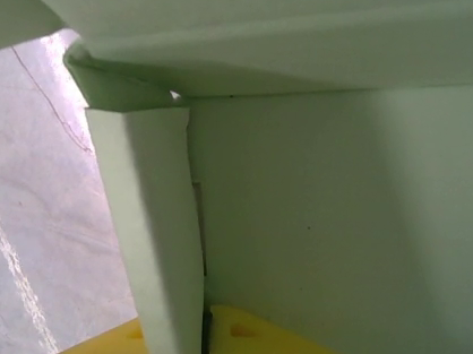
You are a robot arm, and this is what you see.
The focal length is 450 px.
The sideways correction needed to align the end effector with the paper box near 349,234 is 1.1 inches right.
